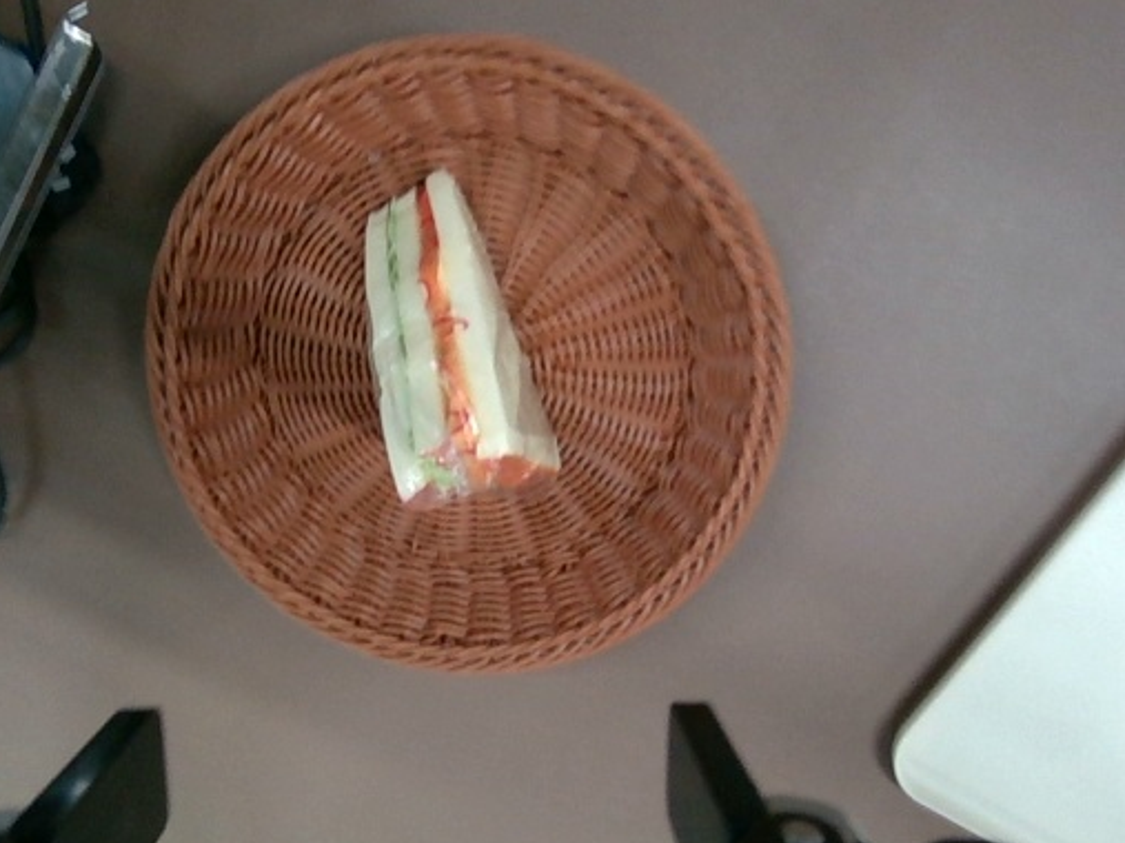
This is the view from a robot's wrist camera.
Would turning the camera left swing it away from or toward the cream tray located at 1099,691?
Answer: Away from.
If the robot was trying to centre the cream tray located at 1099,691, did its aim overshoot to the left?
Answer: Yes.
